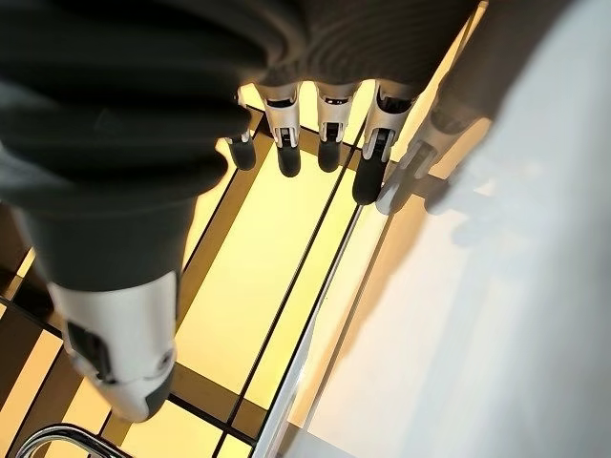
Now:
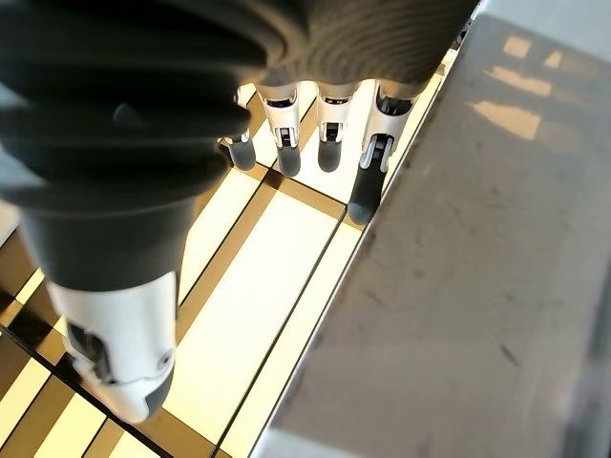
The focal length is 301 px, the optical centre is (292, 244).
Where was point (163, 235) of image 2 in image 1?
on the gripper
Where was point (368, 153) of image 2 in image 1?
moved
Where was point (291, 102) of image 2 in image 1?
on the gripper
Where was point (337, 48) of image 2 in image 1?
on the gripper
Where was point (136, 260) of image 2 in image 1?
on the gripper
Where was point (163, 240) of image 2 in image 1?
on the gripper
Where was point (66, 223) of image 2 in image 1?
on the gripper
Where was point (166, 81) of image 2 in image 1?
on the gripper
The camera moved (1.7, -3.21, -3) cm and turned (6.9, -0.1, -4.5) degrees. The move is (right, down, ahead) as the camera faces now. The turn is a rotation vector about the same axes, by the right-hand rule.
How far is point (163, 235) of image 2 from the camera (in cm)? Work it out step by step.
Match in image 1: it moves with the camera, so can't triangulate
Depth by eye ~ 6.0 cm
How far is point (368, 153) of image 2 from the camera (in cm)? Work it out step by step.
Match in image 1: it moved, so can't triangulate
Depth by eye ~ 11.2 cm
